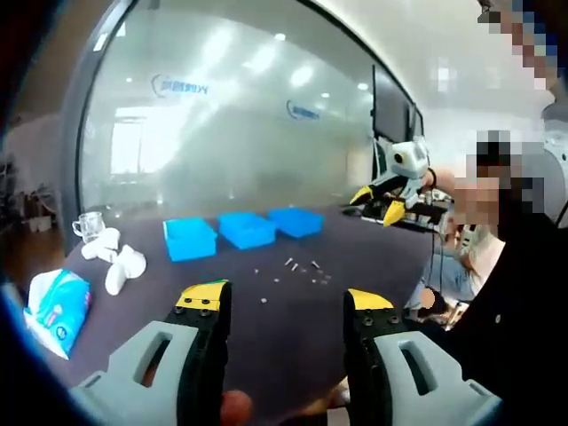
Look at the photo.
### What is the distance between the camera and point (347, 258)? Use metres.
0.429 m

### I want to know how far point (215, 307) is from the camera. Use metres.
0.072 m

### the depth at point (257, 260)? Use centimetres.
40.0 cm

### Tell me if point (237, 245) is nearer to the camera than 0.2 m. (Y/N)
N

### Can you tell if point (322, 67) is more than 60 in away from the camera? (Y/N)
N

